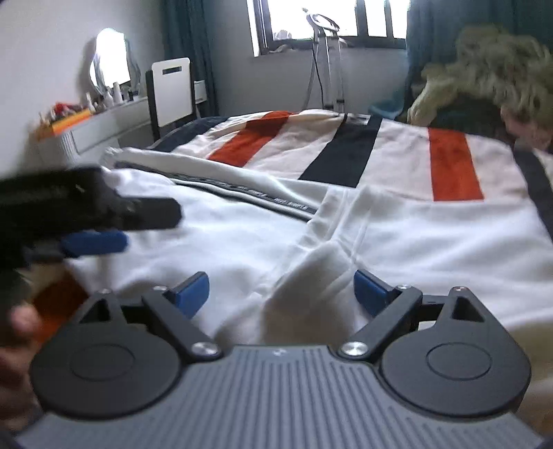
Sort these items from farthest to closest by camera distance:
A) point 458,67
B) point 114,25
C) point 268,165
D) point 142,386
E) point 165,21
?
point 165,21
point 114,25
point 458,67
point 268,165
point 142,386

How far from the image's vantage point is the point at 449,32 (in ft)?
3.175

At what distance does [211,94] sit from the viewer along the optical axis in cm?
177.2

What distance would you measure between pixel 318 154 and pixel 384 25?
1506 millimetres

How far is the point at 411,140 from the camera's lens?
0.504m

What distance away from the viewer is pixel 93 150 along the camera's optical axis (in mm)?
1028

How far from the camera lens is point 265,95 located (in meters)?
1.742

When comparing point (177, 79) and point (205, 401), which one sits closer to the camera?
point (205, 401)

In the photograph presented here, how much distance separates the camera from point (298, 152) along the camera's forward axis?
1.704 ft

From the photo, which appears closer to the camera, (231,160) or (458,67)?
(231,160)

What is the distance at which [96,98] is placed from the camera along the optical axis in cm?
120.4

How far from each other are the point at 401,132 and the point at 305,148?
237mm

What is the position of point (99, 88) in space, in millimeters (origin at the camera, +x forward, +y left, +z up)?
(1199, 1165, 811)

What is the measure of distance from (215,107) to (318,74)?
85.2 centimetres

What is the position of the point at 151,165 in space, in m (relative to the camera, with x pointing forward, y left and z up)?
(0.393, 0.220, 0.085)

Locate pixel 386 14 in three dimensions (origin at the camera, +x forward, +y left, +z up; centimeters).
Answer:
(120.1, -68.9, 132.1)

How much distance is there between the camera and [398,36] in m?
1.262

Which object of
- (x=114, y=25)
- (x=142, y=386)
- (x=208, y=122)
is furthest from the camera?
(x=114, y=25)

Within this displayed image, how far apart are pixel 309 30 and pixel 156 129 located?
1247mm

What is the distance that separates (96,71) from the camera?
3.739 feet

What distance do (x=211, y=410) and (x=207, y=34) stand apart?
7.090 ft

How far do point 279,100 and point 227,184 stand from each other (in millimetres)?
1588

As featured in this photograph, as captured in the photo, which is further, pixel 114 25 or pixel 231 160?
pixel 114 25
